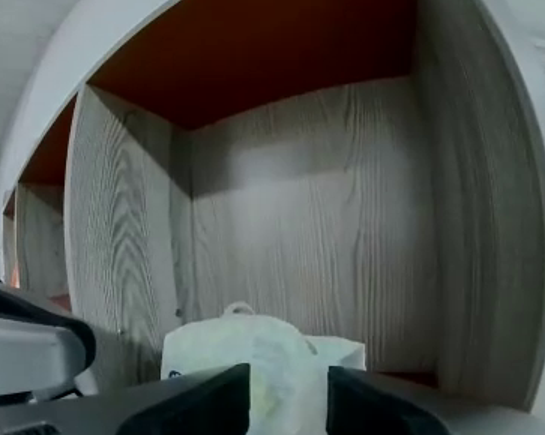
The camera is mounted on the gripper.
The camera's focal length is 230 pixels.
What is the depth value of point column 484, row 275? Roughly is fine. 3 inches
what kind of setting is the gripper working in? It's at a shelving unit with grey wood-grain compartments.
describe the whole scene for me A wide-angle wrist camera looks into a grey wood-grain shelf compartment with a reddish-brown underside at the top. A white bag-like item is at the bottom of the view, by the two black gripper fingers. More compartments are visible off to the left.
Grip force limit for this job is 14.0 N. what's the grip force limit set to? The grip force limit is 14.0 N.
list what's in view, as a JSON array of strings ["wood-grain shelf compartments", "white bag-like item", "black gripper fingers", "grey and black robot part"]
